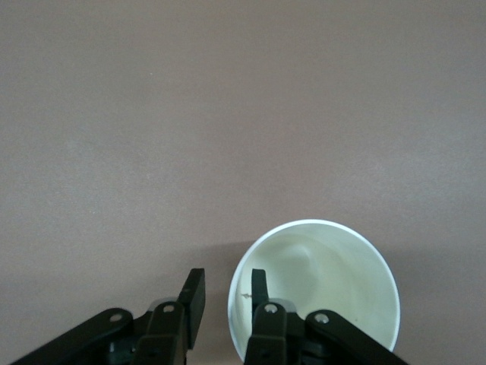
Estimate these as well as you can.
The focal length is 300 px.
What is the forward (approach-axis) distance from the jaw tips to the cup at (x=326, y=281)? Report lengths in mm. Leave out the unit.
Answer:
35
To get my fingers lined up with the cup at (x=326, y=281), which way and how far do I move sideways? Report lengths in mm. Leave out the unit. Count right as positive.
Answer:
+65
